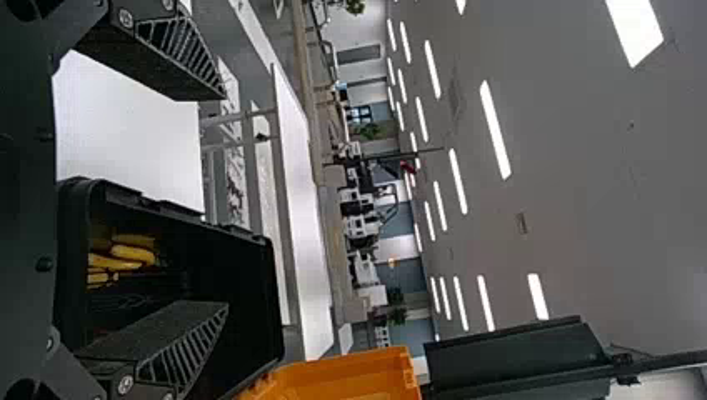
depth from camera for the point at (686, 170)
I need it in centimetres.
About 191.3cm from the camera.
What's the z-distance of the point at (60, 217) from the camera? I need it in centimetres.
Around 20.7cm.
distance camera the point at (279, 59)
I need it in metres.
Roughly 5.104m from the viewpoint.
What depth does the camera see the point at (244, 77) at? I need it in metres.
Around 3.420m.
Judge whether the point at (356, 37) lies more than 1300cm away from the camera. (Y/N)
N.
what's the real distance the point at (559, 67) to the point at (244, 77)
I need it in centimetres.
roughly 275.5cm
